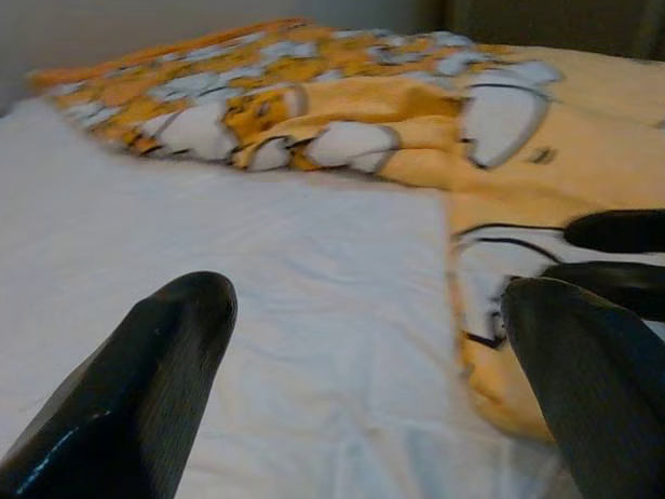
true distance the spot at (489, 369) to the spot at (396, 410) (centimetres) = 6.9
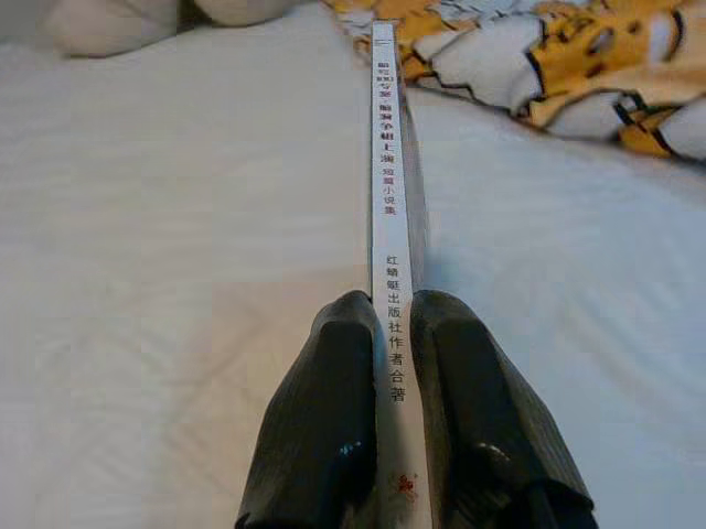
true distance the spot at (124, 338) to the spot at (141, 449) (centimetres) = 8.7
